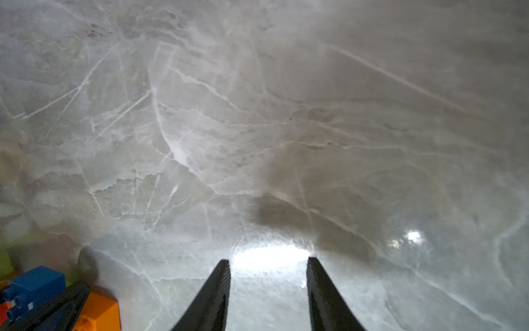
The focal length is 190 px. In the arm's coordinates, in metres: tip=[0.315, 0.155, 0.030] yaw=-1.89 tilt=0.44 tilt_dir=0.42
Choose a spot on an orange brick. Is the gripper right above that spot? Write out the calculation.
Orange brick: pixel (100, 313)
Going straight down, the gripper lands at: (275, 247)
Offset right in the image ≈ -0.152 m
Offset up in the image ≈ -0.080 m
Image right, in the arm's axes = (cos(yaw), sin(yaw)) = (cos(-1.89), sin(-1.89)) = (-0.314, -0.949)
Image up, in the arm's axes = (-sin(yaw), cos(yaw)) = (0.949, -0.314)
Move = offset right × image right + offset up × image up = -0.152 × (-0.314, -0.949) + (-0.080) × (0.949, -0.314) = (-0.028, 0.169) m
Goal = tip + move = (0.315, 0.155) + (-0.028, 0.169) = (0.287, 0.324) m
Distance to move = √((-0.028)² + 0.169²) = 0.171 m
Lined up (within 0.02 m)? 0.171 ≥ 0.02, so no
